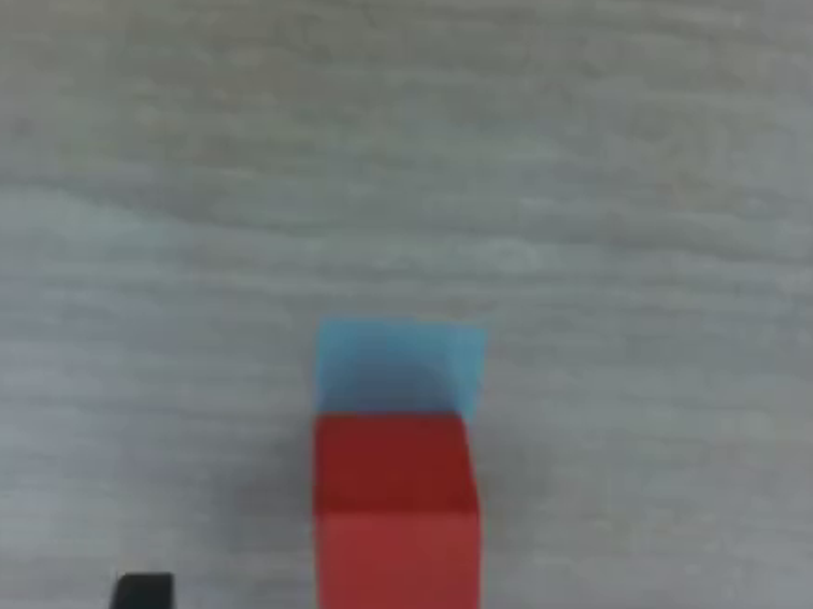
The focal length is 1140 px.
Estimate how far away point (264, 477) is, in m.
0.200
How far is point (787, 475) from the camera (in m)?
0.196
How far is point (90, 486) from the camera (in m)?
0.202
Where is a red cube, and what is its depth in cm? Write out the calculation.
Pixel: (393, 481)
Endpoints: (316, 525), (479, 525)
Size in pixels = 479 - 316 = 163 px
Real size ~ 2.4 cm
Distance = focal length * real size / size in pixels = 1140 * 2.4 / 163 = 16.8 cm
